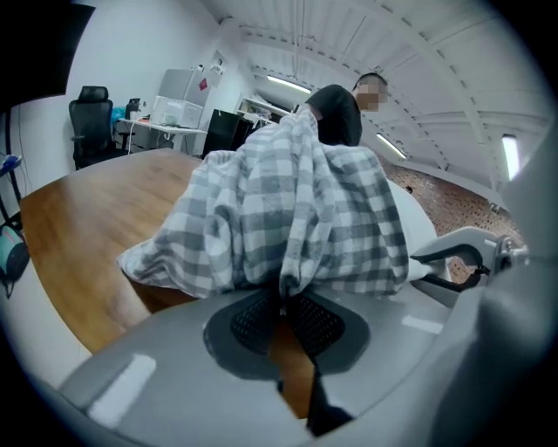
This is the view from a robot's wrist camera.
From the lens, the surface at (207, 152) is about 129.4cm away.
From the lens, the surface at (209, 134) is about 120.1cm away.
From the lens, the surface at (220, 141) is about 124.8cm away.
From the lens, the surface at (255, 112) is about 321.8cm away.
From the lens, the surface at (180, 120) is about 79.1cm away.
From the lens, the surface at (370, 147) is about 350.9cm away.
